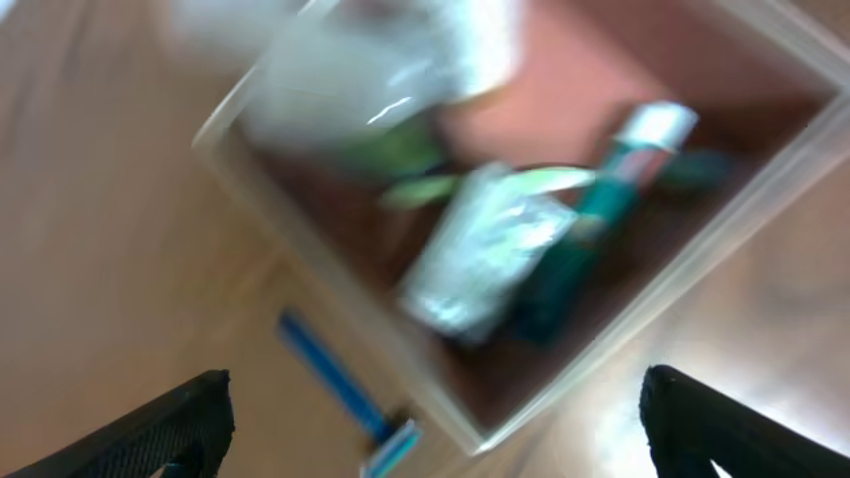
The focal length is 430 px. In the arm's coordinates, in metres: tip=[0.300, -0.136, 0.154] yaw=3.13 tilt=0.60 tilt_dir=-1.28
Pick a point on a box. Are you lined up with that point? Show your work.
Box: pixel (733, 57)
Going straight down, the gripper lands at: (478, 333)
Gap right in the image ≈ 0.113 m
Gap up in the image ≈ 0.120 m
Image right, in the arm's axes = (cos(yaw), sin(yaw)) = (cos(3.13), sin(3.13)) = (-1.000, 0.012)
Image up, in the arm's axes = (-sin(yaw), cos(yaw)) = (-0.012, -1.000)
Move = gap right * image right + gap up * image up = 0.113 * (-1.000, 0.012) + 0.120 * (-0.012, -1.000) = (-0.114, -0.119) m
Goal = tip + move = (0.300, -0.136) + (-0.114, -0.119) = (0.186, -0.255) m
Length of the move = sqrt((-0.114)^2 + (-0.119)^2) = 0.165 m
Lined up (within 0.02 m)? 0.165 >= 0.02, so no
